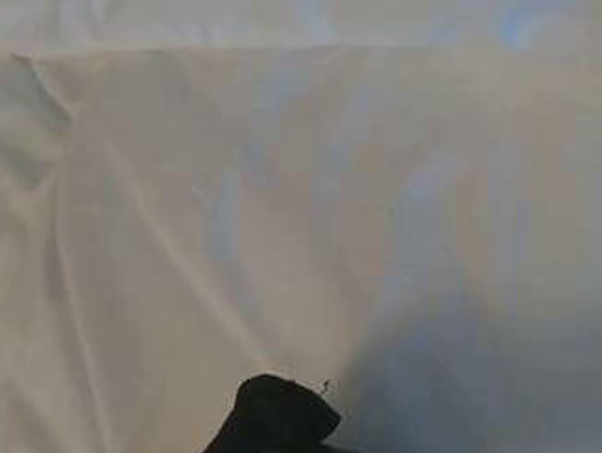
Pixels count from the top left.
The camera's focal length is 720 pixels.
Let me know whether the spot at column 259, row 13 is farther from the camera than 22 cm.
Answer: yes
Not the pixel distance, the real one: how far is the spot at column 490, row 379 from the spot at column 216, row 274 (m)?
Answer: 0.141 m
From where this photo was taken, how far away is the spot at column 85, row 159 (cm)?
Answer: 42.1 cm
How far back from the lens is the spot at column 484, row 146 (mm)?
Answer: 247 mm
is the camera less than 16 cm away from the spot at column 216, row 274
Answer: no
